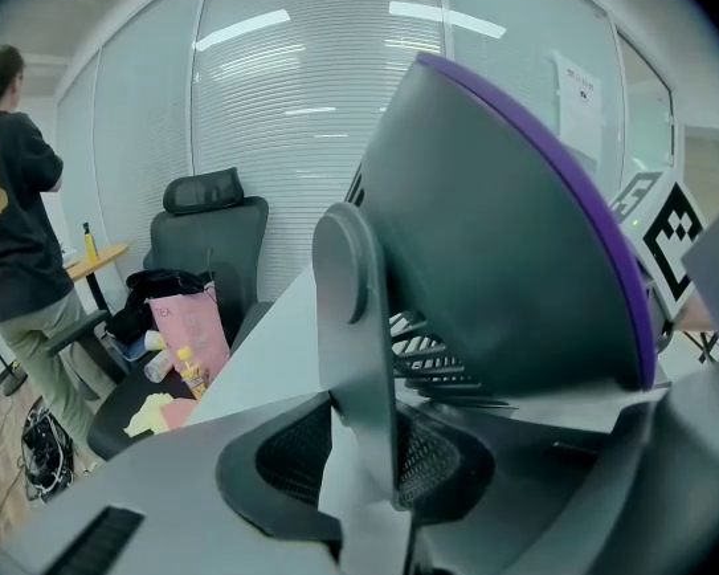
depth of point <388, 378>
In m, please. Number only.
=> 0.061
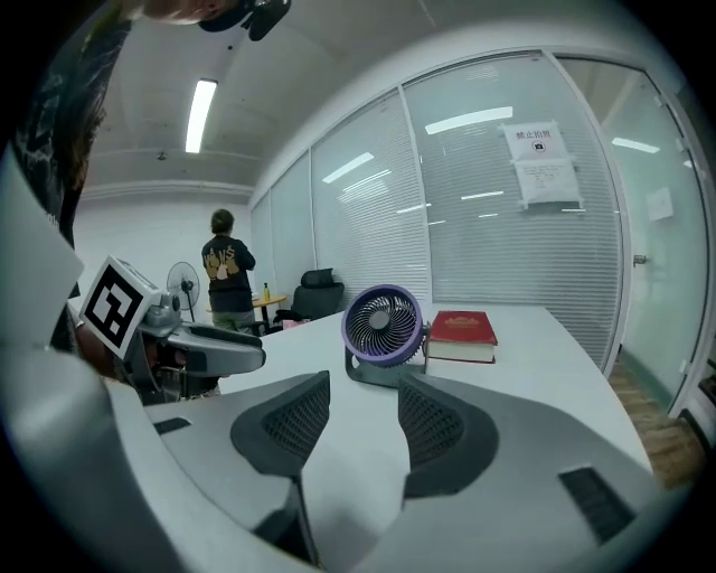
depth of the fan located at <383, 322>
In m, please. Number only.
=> 0.299
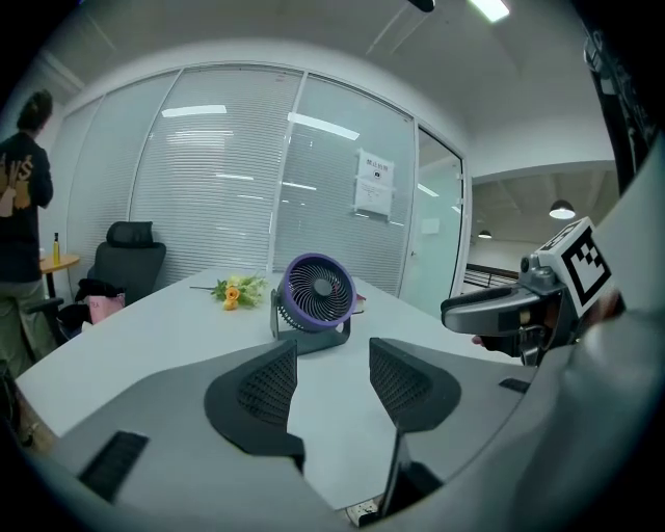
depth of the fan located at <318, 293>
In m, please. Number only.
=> 0.284
